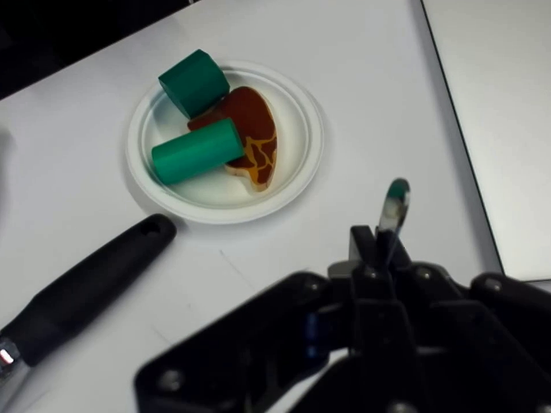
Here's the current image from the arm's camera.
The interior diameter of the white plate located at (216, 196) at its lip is 0.136m.
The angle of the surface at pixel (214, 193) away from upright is 86 deg.
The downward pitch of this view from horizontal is 66 deg.
